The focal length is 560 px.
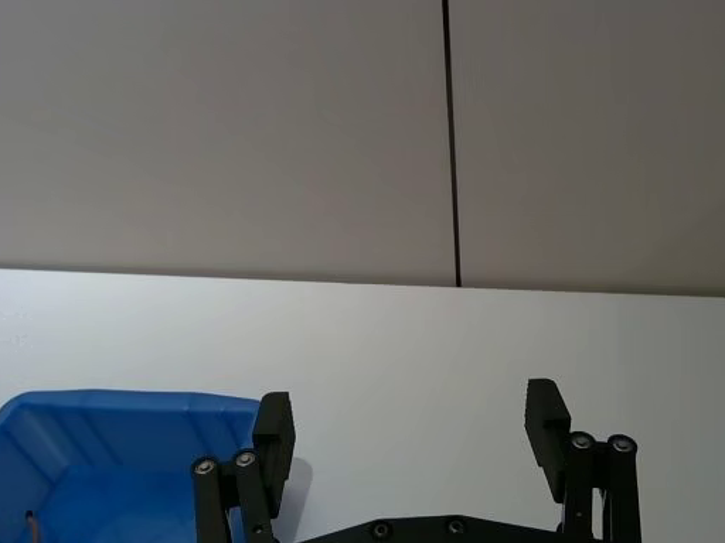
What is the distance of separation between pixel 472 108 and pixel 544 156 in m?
0.067

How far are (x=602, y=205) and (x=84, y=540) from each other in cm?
42.9

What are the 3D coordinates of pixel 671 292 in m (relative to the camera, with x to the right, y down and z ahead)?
(0.263, 0.018, 0.459)

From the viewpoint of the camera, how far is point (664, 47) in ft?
1.139

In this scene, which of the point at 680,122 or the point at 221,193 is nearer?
the point at 680,122

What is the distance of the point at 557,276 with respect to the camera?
0.478 m

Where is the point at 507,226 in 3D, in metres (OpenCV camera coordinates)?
(0.122, -0.037, 0.461)

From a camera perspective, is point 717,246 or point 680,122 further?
point 717,246

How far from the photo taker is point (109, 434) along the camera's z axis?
1.214ft

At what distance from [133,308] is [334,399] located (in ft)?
0.786

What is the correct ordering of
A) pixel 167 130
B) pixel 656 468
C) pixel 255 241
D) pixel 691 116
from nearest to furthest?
pixel 656 468 → pixel 691 116 → pixel 167 130 → pixel 255 241

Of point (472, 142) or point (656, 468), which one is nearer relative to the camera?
point (656, 468)

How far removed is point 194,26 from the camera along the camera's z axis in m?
0.423

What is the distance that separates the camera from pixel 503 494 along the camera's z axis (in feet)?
1.132

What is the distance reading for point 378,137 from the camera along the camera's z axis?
44.2 cm

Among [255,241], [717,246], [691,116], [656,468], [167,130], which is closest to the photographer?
[656,468]

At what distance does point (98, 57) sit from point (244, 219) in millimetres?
177

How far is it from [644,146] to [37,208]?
1.869 ft

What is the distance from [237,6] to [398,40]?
0.121 meters

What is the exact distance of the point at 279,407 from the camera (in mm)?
161

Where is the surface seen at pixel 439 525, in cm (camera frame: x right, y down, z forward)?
(1.6, 5.3, 11.7)

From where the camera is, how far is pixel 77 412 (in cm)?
36.0

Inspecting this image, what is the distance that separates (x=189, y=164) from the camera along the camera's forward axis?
50.3 cm
